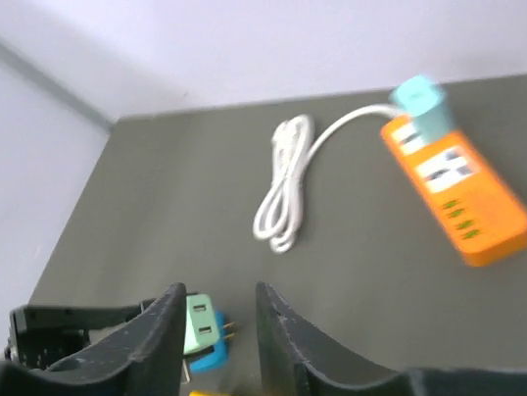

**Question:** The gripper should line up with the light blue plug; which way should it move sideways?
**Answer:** right

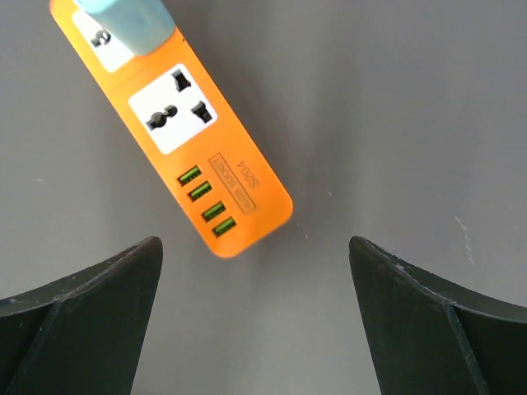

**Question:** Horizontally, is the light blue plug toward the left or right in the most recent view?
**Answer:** left

